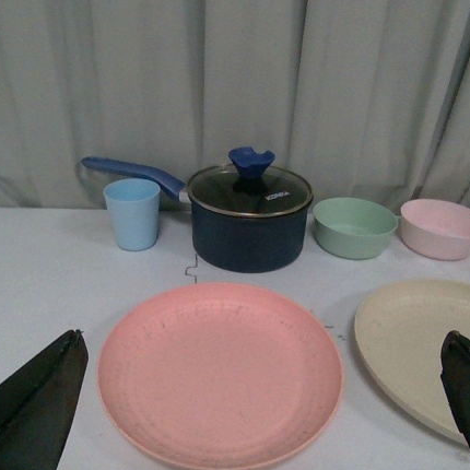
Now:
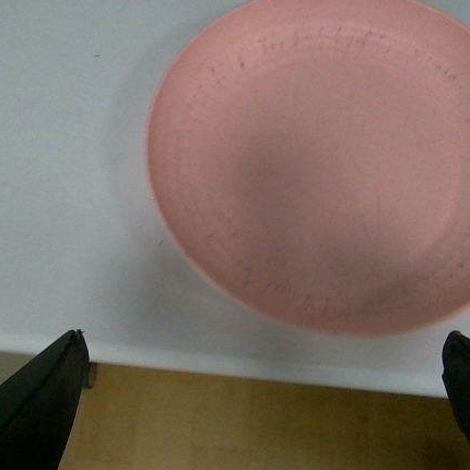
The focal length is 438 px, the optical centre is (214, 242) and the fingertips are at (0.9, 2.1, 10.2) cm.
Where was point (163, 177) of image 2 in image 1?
[107, 389]
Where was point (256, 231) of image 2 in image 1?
[168, 420]
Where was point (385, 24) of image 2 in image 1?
[249, 302]
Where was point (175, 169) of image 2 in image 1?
[115, 385]
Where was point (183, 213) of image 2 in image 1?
[119, 410]
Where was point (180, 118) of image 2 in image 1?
[122, 354]
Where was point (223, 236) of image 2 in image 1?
[146, 425]
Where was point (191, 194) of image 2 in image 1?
[125, 399]
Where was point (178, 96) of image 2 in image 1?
[121, 342]
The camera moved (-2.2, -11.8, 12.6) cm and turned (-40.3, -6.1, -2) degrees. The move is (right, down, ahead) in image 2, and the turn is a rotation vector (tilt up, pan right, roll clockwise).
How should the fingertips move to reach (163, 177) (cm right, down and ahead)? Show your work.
Same point in image 1: (107, 389)
Lens distortion: small
With the camera's turn undone = (107, 389) rotated by (40.3, 6.1, 2) degrees = (156, 64)
Parallax in y = 64 - 177 = -113 px
Pixels from centre = 64 - 242 = -178 px
Depth = (focal length · move down - pixels from centre · move ahead) / parallax = (438 · (-11.8) - (-178) · 12.6) / (-113) = (-5168.4 - (-2242.8)) / (-113) = -2925.6 / (-113) = 25.9 cm
Right of the camera = (x - centre x) · depth / focal length = (163 - 214) · 25.9 / 438 = -3.0 cm
Down from the camera = (y - centre y) · depth / focal length = (177 - 242) · 25.9 / 438 = -3.8 cm
From the fingertips = (right, down, depth) - fingertips = (-3.0, -3.8, 25.9) - (0.9, 2.1, 10.2) = (-3.9, -5.9, 15.7) cm
Is that point where the fingertips would close? no
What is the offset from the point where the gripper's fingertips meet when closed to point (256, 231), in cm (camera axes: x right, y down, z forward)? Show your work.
Same point in image 1: (168, 420)
Lens distortion: small
With the camera's turn undone = (168, 420) rotated by (40.3, 6.1, 2) degrees = (217, 97)
Parallax in y = 97 - 231 = -134 px
Pixels from centre = 97 - 242 = -145 px
Depth = (focal length · move down - pixels from centre · move ahead) / parallax = (438 · (-11.8) - (-145) · 12.6) / (-134) = (-5168.4 - (-1827)) / (-134) = -3341.4 / (-134) = 24.9 cm
Right of the camera = (x - centre x) · depth / focal length = (256 - 214) · 24.9 / 438 = 2.4 cm
Down from the camera = (y - centre y) · depth / focal length = (231 - 242) · 24.9 / 438 = -0.6 cm
From the fingertips = (right, down, depth) - fingertips = (2.4, -0.6, 24.9) - (0.9, 2.1, 10.2) = (1.5, -2.7, 14.7) cm
Is that point where the fingertips would close? no
